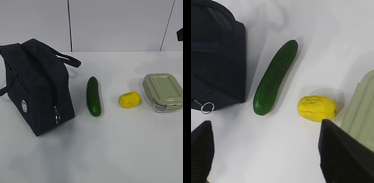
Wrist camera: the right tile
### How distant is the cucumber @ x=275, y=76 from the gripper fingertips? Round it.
0.30 meters, roughly.

